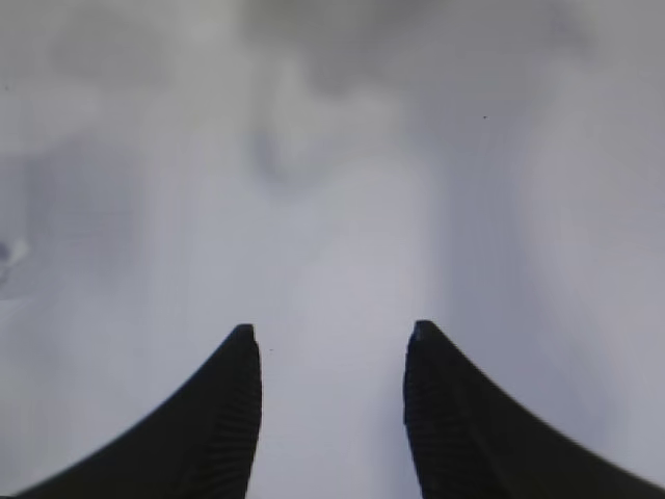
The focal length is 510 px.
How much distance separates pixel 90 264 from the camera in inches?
12.41

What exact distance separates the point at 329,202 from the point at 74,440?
237mm

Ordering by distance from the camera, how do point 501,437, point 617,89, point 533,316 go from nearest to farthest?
point 501,437
point 617,89
point 533,316

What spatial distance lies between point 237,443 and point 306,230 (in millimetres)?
205

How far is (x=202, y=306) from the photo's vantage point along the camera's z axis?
0.314 m

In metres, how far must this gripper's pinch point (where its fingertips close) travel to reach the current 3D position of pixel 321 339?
0.194

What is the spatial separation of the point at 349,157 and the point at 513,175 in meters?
0.090

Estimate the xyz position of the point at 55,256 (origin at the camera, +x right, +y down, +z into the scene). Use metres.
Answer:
(-0.172, 0.016, 0.316)

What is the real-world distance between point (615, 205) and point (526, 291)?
0.216ft

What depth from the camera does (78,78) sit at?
0.958 feet

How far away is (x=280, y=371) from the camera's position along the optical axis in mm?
318

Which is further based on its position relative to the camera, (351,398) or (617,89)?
(351,398)

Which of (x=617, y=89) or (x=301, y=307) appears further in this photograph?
(x=301, y=307)

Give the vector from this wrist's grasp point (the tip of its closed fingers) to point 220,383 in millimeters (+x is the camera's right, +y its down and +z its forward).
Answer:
(-19, 1, -32)

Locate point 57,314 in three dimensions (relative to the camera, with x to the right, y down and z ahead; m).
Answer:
(-0.175, 0.053, 0.325)

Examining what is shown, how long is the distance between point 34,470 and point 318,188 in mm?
279

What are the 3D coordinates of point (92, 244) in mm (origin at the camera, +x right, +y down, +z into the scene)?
(-147, 9, 312)

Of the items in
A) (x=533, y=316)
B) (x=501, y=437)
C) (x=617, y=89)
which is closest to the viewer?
(x=501, y=437)

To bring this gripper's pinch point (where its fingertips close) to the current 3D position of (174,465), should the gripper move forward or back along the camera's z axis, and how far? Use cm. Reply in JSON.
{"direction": "back", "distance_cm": 5.4}

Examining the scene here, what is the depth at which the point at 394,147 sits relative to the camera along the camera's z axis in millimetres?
282

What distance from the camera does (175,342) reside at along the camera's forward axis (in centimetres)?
32.1

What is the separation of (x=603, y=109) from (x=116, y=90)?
265mm

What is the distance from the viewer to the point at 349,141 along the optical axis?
0.284m

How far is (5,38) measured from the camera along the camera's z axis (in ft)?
0.957

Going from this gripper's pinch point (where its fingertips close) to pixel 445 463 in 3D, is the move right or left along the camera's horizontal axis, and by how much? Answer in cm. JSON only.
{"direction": "right", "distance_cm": 2.0}

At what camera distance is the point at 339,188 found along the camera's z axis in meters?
0.290

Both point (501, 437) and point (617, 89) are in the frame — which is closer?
point (501, 437)
